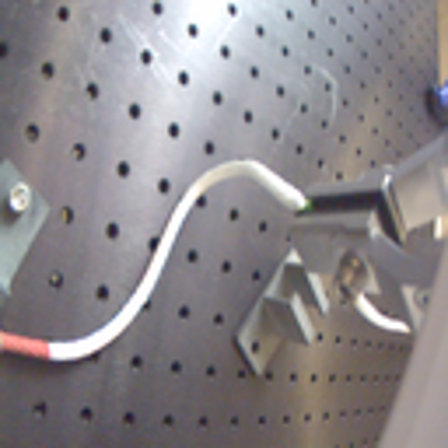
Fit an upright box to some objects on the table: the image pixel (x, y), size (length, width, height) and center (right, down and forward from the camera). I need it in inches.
gray plastic bracket: [281, 313]; [2.4, 1.4, 1.1]; [1.6, 1.8, 9.2] in

